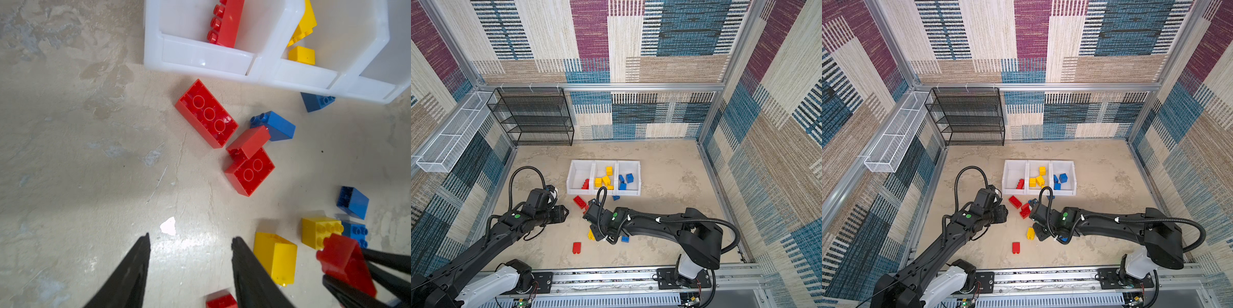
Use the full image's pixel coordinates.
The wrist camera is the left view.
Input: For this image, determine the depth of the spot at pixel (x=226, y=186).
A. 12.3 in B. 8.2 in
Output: B. 8.2 in
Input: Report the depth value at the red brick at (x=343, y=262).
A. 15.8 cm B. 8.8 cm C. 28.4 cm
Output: A. 15.8 cm
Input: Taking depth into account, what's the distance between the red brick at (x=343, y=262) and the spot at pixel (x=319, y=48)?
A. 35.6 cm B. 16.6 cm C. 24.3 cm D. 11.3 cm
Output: C. 24.3 cm
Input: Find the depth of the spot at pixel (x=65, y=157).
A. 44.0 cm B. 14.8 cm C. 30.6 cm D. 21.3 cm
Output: B. 14.8 cm
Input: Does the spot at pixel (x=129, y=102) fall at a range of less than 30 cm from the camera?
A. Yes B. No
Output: A. Yes
